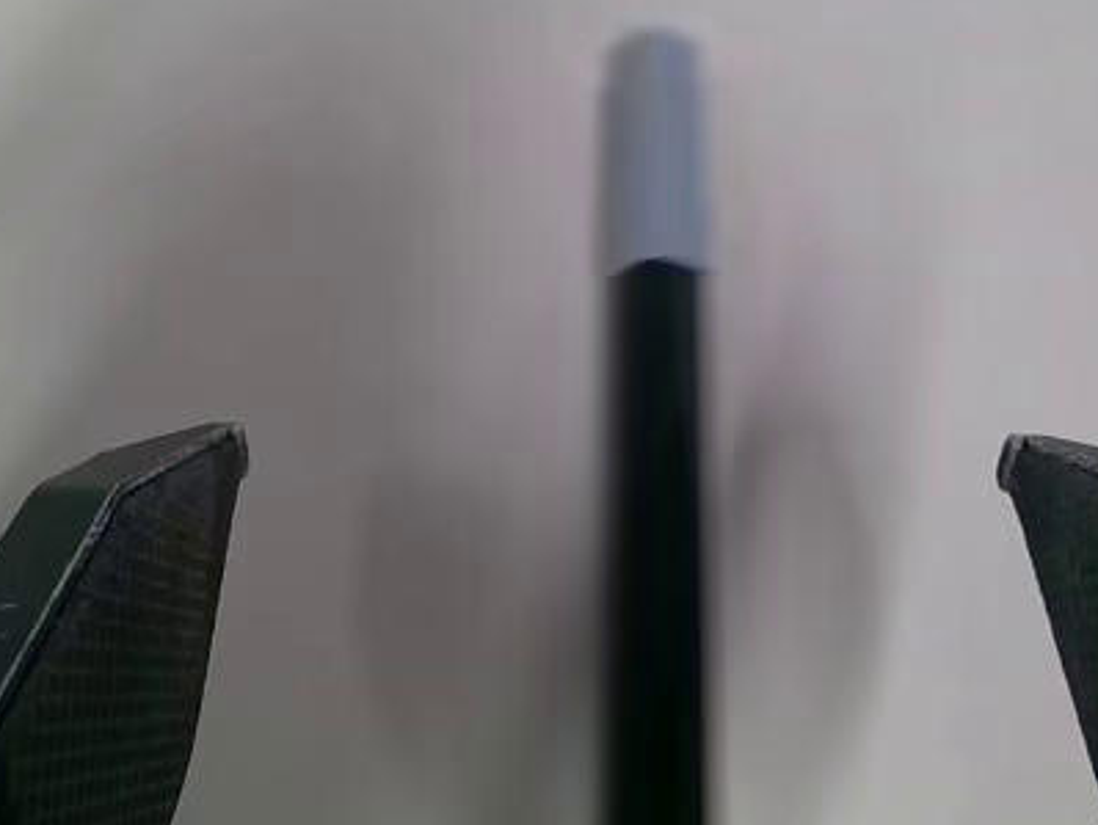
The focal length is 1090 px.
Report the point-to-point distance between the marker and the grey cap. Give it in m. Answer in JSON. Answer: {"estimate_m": 0.070}
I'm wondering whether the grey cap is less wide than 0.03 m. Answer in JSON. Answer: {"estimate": true}
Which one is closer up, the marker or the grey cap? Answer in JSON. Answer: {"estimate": "marker"}
